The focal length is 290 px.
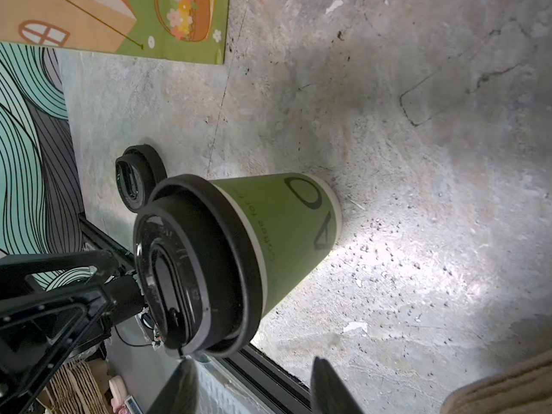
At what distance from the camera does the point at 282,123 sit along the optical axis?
0.733 ft

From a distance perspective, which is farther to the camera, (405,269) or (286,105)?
(286,105)

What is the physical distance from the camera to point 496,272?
0.160 meters

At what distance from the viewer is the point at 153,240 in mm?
136

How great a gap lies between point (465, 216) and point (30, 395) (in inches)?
9.99

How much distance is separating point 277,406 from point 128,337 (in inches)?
16.76

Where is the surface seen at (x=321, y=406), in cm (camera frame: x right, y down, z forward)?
(1.3, 5.4, 8.5)

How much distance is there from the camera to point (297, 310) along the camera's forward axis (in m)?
0.256

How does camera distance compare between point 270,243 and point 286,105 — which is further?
point 286,105

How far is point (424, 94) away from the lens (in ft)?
0.531

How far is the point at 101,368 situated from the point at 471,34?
92.7cm

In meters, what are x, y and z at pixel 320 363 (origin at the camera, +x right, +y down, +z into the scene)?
(0.014, 0.046, 0.092)

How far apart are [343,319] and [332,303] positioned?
0.013 metres

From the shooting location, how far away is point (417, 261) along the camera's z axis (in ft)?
0.602

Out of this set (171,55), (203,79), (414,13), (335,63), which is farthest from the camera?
(203,79)

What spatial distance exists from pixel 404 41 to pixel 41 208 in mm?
716

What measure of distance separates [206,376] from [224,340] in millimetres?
304

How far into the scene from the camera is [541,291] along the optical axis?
0.491 ft

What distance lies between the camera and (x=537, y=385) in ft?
0.352

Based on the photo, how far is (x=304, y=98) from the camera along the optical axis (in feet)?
0.679

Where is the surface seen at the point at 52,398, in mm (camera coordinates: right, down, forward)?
(-588, 469, 708)

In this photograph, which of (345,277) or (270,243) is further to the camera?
(345,277)

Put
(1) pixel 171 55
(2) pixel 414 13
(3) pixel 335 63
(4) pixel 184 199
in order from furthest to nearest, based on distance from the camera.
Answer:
(1) pixel 171 55 → (3) pixel 335 63 → (2) pixel 414 13 → (4) pixel 184 199
